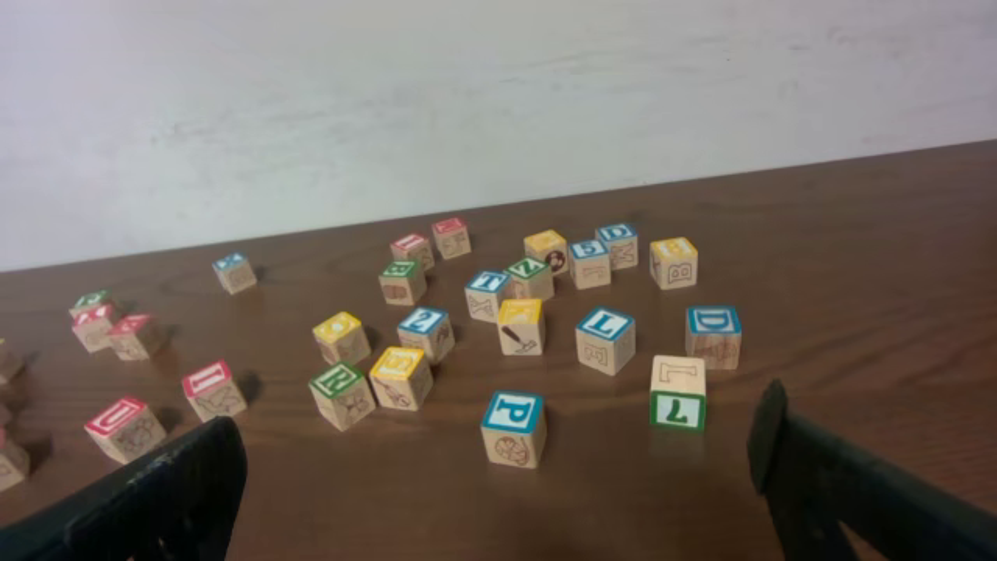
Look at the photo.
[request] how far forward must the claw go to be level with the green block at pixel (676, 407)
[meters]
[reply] Approximately 0.162 m.
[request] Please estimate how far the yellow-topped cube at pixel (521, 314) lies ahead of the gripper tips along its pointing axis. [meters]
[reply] Still 0.253 m.
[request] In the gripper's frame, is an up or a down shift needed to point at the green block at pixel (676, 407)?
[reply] To aim directly at the green block at pixel (676, 407), the end effector must shift, in its own frame, down.
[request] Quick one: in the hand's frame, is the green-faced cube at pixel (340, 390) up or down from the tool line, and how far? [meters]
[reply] The gripper's vertical error to the green-faced cube at pixel (340, 390), expressed in its own frame, is 0.132 m down.
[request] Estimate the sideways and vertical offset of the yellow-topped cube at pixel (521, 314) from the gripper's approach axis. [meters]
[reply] The gripper should go 0.018 m to the right and 0.106 m down.
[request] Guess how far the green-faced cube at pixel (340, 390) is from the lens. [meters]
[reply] Somewhere near 0.329 m.
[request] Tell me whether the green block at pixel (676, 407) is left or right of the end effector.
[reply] Hmm, right.
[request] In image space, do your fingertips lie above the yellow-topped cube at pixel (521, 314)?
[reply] No.
